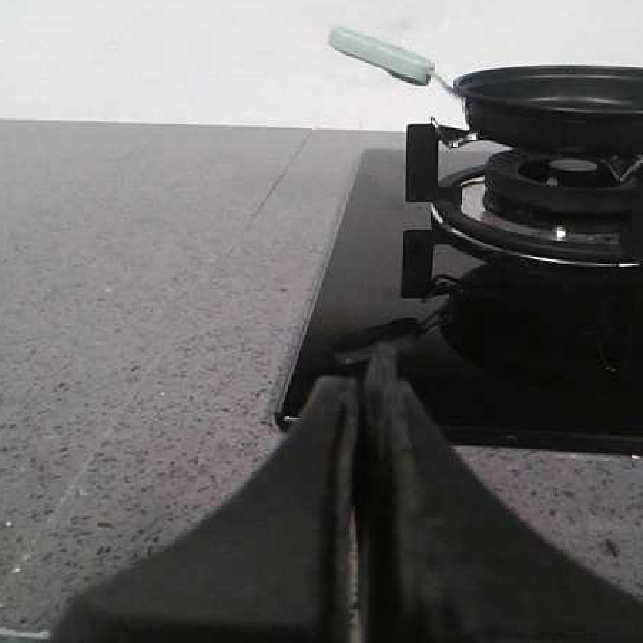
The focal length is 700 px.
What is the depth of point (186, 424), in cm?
25.7
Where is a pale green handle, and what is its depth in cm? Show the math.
Position in the image: (408, 66)
Endpoints: (330, 36), (431, 75)
Apparent size = √((431 - 330)² + (75 - 36)²) = 108 px
True size ≈ 6.3 cm
Distance from the camera = focal length × true size / apparent size = 700 × 6.3 / 108 = 40.8 cm
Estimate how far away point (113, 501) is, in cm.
22.0
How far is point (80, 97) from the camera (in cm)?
72.4
